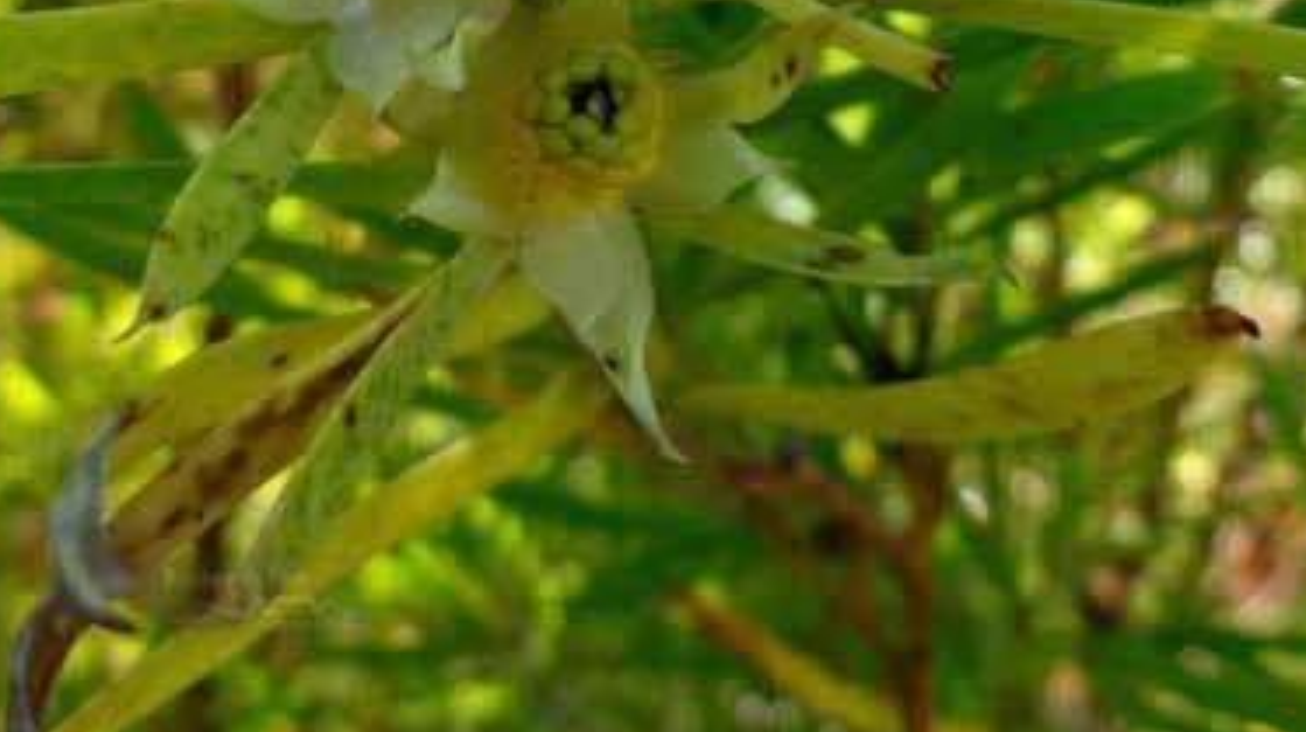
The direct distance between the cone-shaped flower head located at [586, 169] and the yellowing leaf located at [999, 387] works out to 1.0 inches.
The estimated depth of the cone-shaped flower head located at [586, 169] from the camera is 6.4 inches.
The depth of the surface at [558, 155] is 6.4 inches.
